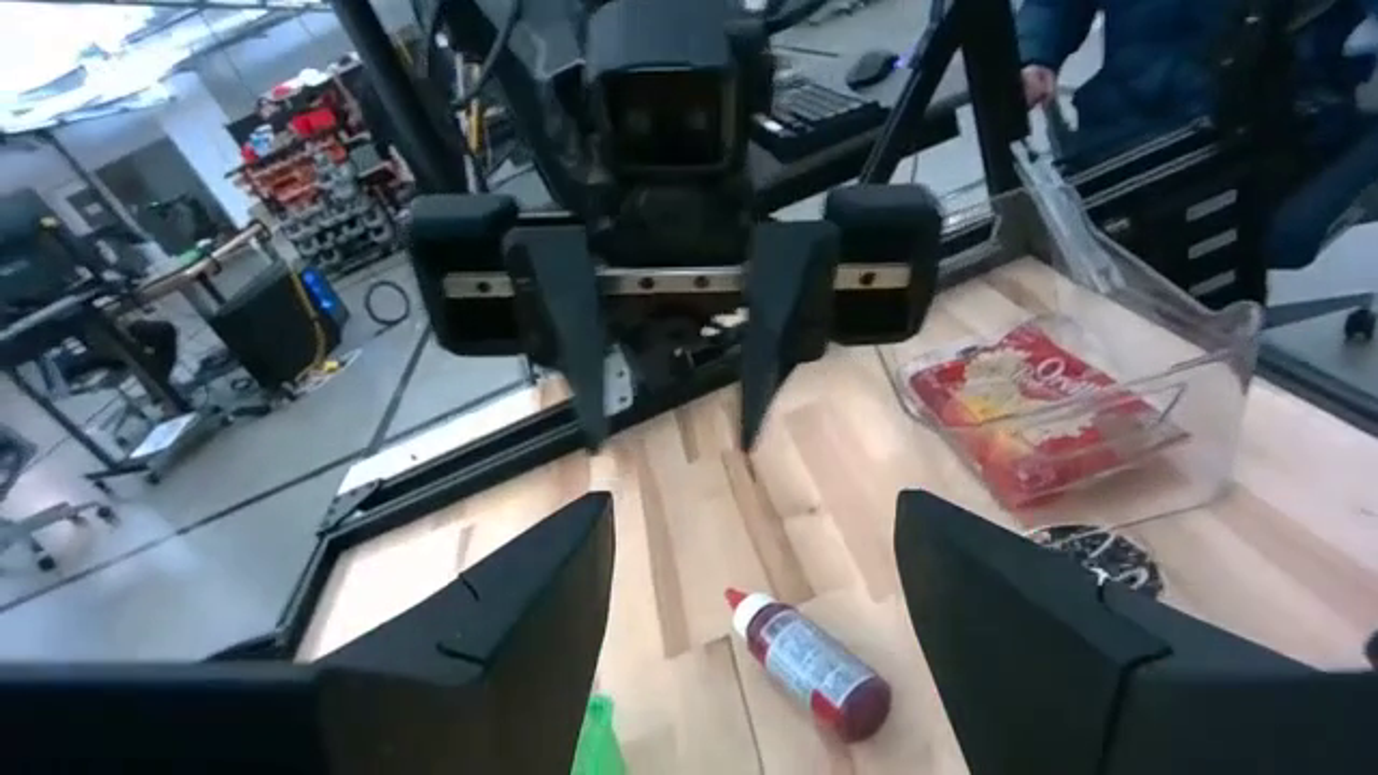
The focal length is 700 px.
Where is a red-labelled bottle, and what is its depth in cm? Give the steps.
Location: (810, 664)
Opposite edges: (782, 684), (824, 632)
Size in the image = √((824 - 782)² + (684 - 632)²) = 67 px
Real size ≈ 3.4 cm
Distance = focal length × real size / size in the image = 700 × 3.4 / 67 = 35.5 cm
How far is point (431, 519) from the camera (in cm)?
66.0
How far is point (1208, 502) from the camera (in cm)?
36.9
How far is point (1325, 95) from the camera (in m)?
0.621
